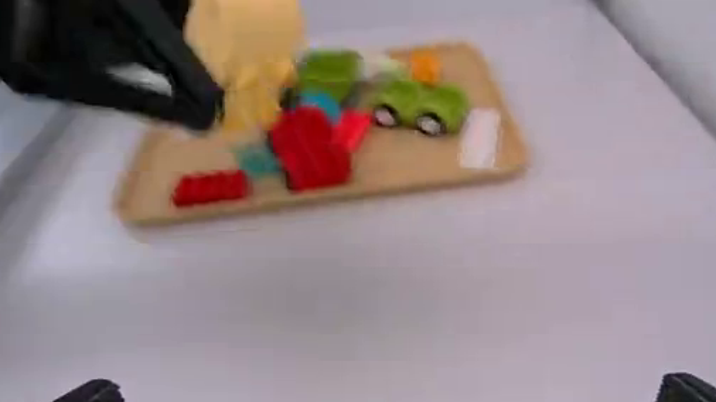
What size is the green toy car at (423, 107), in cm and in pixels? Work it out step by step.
Physical size ≈ 9.5 cm
Opposite edges: (372, 100), (466, 113)
Size in the image = √((466 - 372)² + (113 - 100)²) = 95 px
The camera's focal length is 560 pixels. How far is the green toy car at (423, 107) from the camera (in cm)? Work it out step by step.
Distance from the camera = focal length · physical size / size in the image = 560 · 9.5 / 95 = 56.0 cm
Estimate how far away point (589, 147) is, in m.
0.52
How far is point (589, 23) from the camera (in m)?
0.73
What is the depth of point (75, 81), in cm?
18.1
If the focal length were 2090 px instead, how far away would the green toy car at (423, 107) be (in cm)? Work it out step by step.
Distance from the camera = focal length · physical size / size in the image = 2090 · 9.5 / 95 = 209.0 cm
